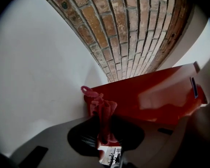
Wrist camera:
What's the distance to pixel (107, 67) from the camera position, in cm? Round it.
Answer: approx. 51 cm
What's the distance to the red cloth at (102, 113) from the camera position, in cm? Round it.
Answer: approx. 9 cm
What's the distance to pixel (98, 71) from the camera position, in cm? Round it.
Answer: approx. 41 cm
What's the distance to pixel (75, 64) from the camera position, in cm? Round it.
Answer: approx. 17 cm
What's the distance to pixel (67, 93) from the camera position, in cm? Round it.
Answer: approx. 12 cm
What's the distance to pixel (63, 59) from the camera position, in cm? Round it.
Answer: approx. 13 cm
